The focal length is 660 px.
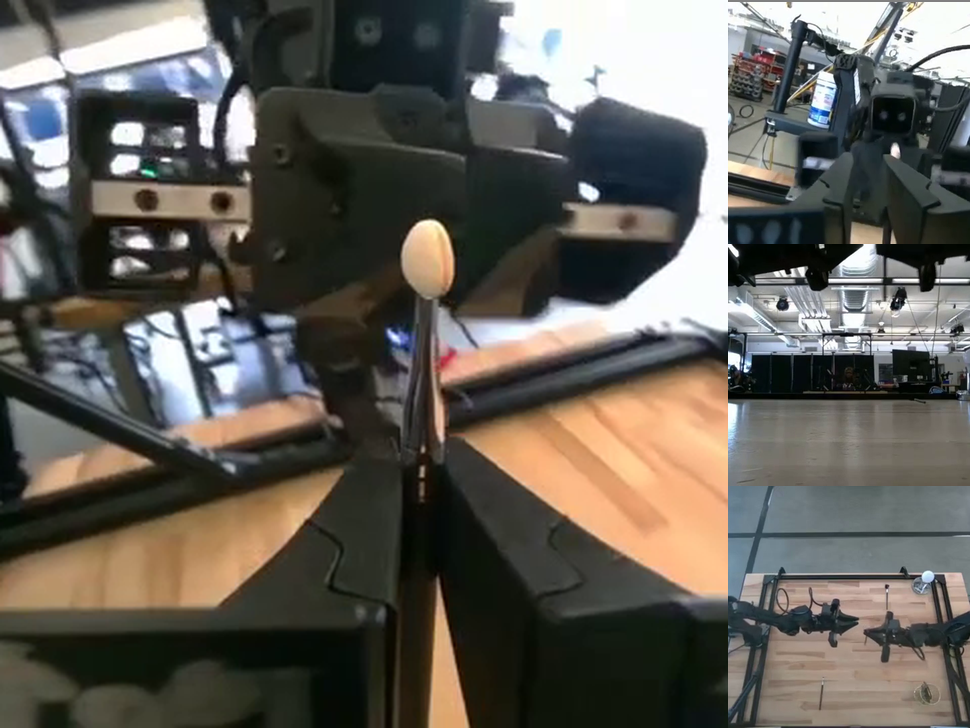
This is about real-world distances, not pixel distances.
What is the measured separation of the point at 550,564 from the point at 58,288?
1778mm

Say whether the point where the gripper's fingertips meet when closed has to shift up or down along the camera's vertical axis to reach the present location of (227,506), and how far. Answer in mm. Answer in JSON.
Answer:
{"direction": "down", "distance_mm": 110}

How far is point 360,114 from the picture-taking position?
0.547 feet

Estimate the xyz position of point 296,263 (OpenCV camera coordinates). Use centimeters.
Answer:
(-1.7, -2.5, 16.8)

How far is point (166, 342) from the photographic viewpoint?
292.9 cm

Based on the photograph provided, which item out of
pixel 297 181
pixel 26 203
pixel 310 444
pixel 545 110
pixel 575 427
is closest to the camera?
pixel 297 181

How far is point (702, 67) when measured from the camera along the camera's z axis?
12.715 feet

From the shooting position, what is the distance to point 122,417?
0.577 metres

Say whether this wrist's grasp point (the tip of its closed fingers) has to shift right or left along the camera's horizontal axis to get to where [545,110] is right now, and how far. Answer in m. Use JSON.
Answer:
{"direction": "right", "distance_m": 0.040}

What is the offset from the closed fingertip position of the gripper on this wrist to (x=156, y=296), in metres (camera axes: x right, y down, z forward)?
(-0.071, -0.038, 0.083)

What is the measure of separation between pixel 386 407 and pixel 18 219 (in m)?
1.446

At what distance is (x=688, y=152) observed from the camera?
19.6 centimetres

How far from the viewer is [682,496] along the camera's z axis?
1.571ft

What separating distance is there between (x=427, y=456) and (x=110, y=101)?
0.459 feet

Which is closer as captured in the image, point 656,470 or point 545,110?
point 545,110

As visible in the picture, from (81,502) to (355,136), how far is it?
0.566 m

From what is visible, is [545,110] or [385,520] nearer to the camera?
[385,520]

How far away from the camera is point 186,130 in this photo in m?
0.185

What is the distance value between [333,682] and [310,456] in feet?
1.917

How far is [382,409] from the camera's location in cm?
61.8

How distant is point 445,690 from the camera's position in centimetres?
37.0

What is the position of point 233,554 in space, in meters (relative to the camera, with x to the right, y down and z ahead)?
(-0.104, 0.152, 0.526)

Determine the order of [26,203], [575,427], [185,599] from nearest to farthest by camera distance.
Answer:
[185,599], [575,427], [26,203]

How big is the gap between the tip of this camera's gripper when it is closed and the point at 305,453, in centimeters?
51.6

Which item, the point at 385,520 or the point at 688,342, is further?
the point at 688,342

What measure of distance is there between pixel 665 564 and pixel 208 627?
45.3cm

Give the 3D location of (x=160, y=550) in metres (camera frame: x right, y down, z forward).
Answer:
(-0.170, 0.156, 0.553)
